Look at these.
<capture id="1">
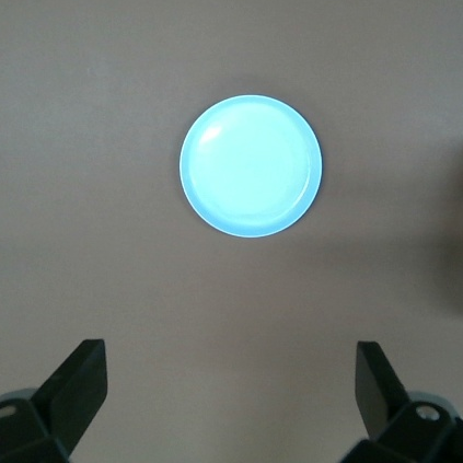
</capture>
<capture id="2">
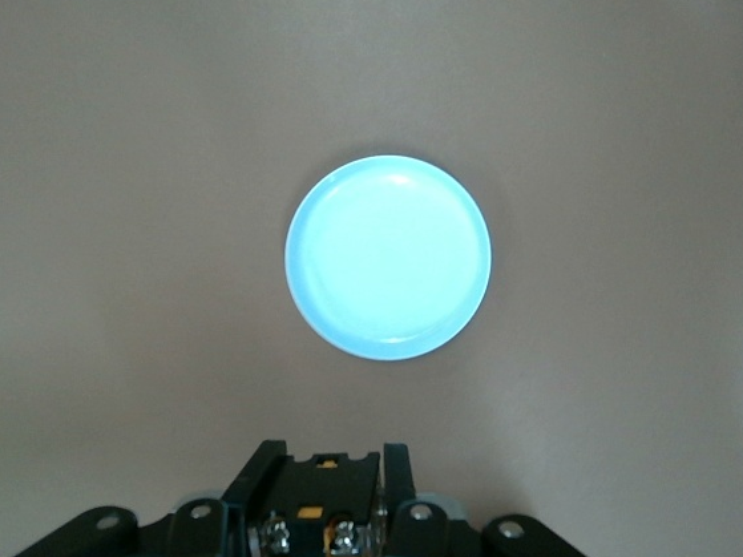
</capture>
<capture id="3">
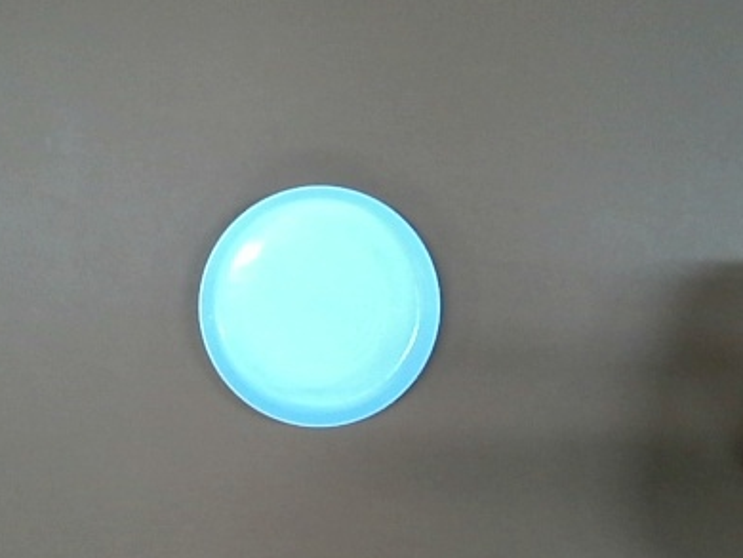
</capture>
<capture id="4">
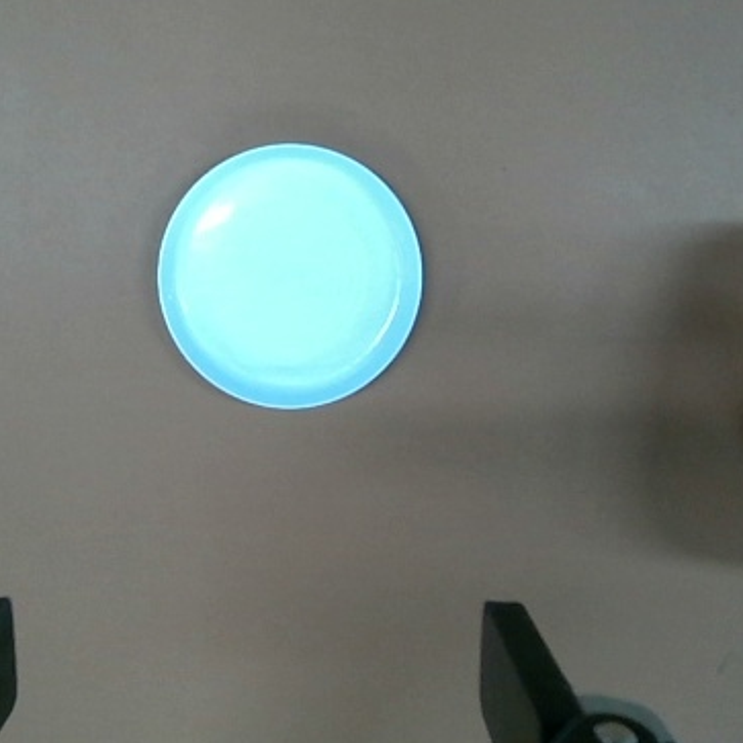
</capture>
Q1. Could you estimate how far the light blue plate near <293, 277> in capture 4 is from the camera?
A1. 573 millimetres.

